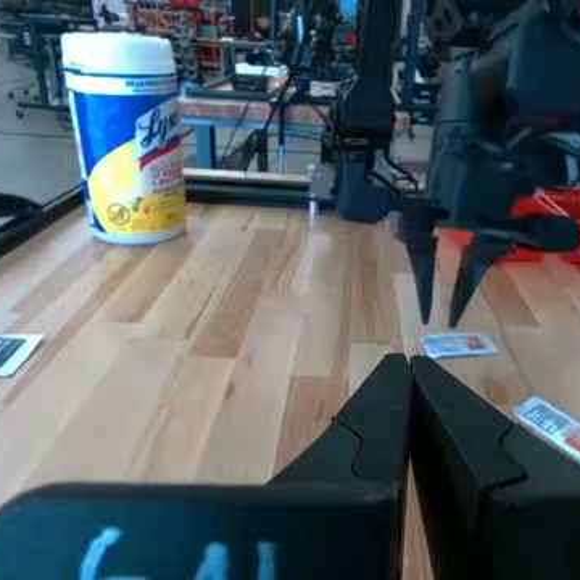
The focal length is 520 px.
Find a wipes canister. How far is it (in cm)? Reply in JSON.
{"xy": [118, 65], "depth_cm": 50.1}
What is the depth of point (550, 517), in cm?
4.6
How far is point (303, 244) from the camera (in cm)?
62.6
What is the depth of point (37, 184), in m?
3.132
